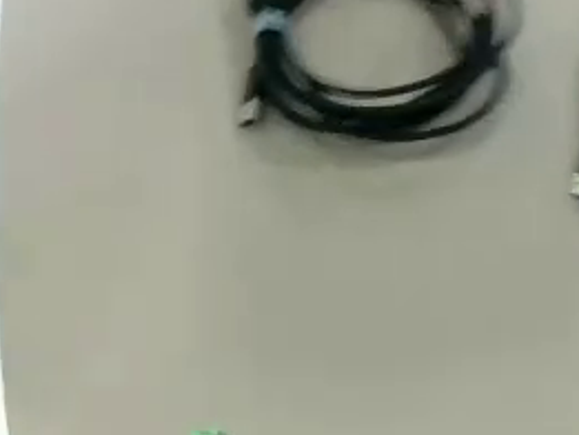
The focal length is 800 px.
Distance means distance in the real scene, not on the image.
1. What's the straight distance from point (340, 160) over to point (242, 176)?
~5.0 cm.
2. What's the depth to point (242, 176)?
~40.7 cm.
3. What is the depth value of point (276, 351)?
~37.1 cm.
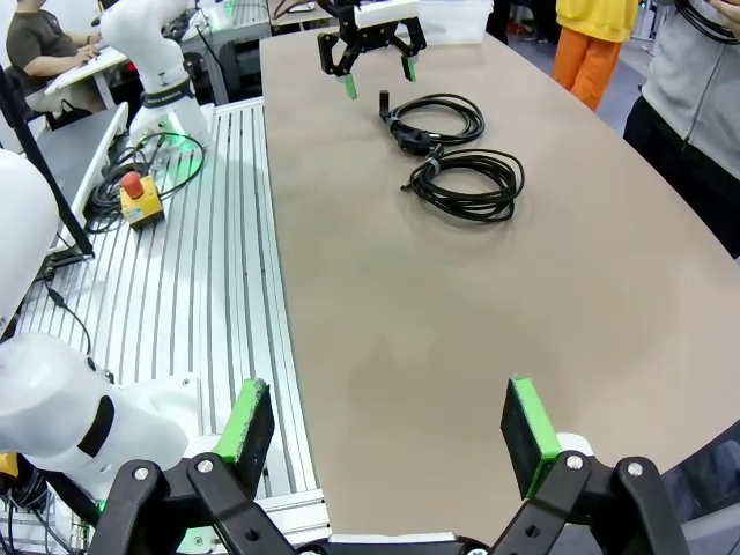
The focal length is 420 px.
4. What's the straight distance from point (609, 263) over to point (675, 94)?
~48.5 cm.
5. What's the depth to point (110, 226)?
~74.9 cm.
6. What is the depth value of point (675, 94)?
~58.9 cm.
